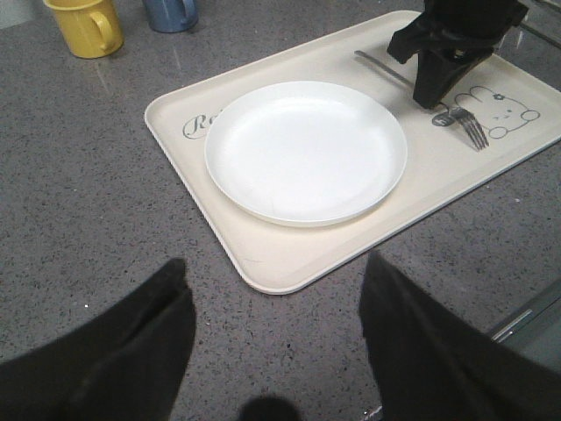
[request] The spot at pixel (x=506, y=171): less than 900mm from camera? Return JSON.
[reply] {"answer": true}
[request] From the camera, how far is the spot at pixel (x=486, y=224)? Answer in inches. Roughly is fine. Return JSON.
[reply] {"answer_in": 14}
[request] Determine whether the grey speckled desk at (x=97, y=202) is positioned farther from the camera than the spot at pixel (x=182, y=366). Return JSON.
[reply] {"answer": true}
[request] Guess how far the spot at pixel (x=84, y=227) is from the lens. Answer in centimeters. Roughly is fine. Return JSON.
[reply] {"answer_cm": 36}
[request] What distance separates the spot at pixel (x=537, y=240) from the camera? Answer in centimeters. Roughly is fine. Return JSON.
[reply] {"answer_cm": 34}
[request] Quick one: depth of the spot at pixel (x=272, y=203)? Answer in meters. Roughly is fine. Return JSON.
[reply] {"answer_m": 0.37}
